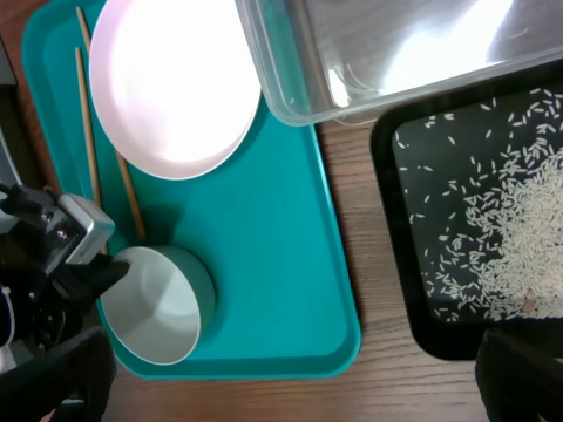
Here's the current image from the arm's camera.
required lateral move for the chopstick @ (130, 192) - left
the teal tray @ (248, 216) separation from fingertips - 0.267 m
the bowl @ (160, 303) L/R of the jaws - left
the bowl @ (160, 303) distance along gripper axis - 0.262 m
the chopstick @ (130, 192) along-axis offset from the fingertips - 0.297 m
